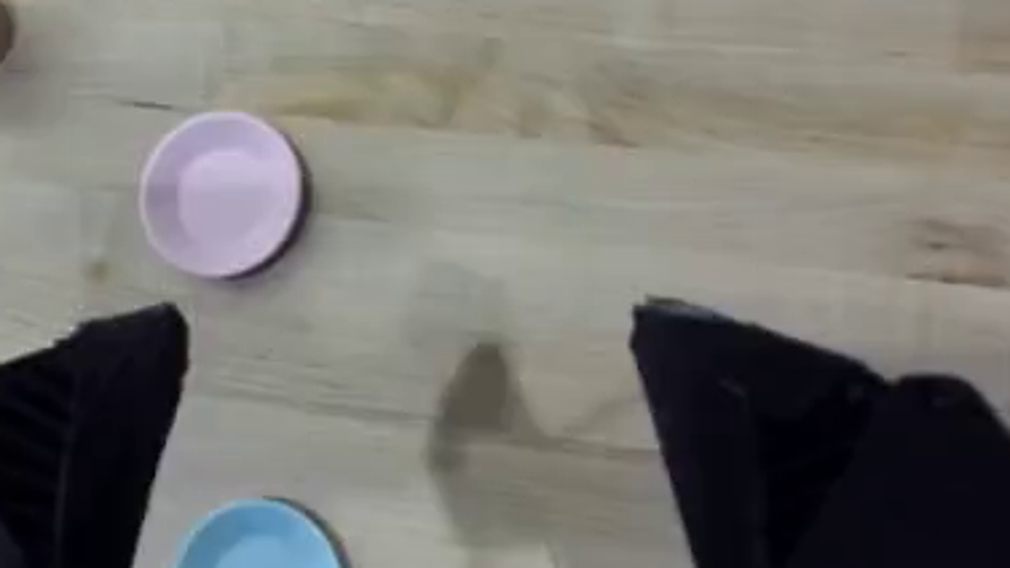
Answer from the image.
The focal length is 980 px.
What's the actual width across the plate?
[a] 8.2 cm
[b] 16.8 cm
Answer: [a] 8.2 cm
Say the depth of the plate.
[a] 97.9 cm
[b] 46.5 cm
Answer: [b] 46.5 cm
